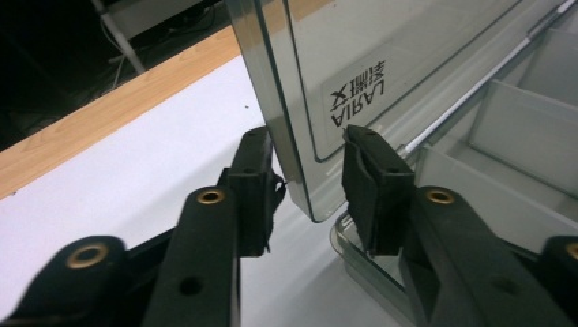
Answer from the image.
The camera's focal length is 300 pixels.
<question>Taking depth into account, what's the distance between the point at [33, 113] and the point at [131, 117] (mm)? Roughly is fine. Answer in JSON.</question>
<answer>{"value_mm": 1539}</answer>
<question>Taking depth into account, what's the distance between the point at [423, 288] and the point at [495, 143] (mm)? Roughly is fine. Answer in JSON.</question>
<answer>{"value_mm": 107}</answer>
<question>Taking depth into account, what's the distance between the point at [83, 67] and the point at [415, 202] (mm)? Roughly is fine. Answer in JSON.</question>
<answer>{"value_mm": 1809}</answer>
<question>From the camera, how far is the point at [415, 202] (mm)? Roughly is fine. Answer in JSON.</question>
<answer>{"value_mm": 73}</answer>
